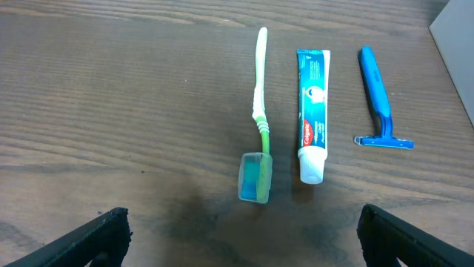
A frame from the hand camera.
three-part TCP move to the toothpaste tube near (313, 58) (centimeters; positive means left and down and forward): -7, -3, 17
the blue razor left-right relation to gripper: right
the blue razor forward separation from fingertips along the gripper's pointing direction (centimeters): 10
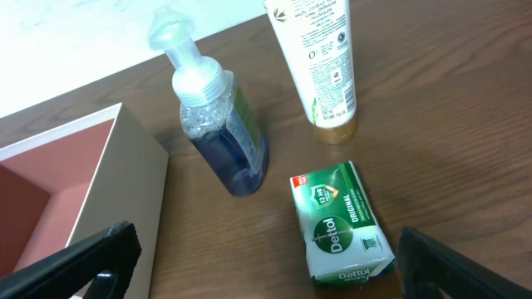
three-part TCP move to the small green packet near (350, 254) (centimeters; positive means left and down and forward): -6, 7, 6
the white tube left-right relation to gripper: right
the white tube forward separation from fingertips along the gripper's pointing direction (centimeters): 13
